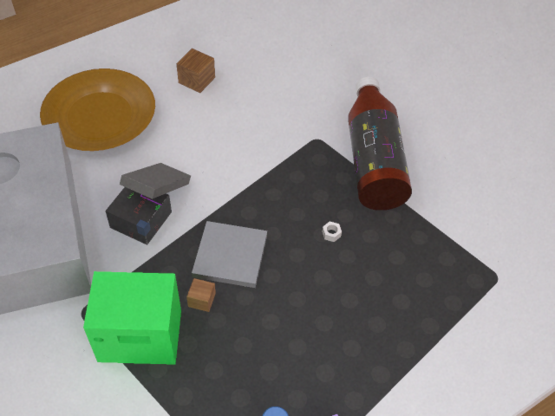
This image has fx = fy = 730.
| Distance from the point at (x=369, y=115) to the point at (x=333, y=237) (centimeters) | 16 |
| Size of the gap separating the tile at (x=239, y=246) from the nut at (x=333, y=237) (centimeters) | 6 |
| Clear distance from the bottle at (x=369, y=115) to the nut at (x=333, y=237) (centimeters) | 4 |
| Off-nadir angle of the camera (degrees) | 36 |
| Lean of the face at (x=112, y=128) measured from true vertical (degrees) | 89 |
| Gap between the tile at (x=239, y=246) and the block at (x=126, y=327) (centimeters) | 4 |
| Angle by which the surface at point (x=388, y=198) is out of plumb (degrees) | 0 |
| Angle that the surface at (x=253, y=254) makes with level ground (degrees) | 0 |
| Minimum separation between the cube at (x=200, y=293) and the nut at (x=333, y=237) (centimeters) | 14 |
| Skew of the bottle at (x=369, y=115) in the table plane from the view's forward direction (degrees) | 5 |
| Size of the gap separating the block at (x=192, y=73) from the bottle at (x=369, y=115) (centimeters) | 19 |
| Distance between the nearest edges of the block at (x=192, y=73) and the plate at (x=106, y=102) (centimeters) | 4 |
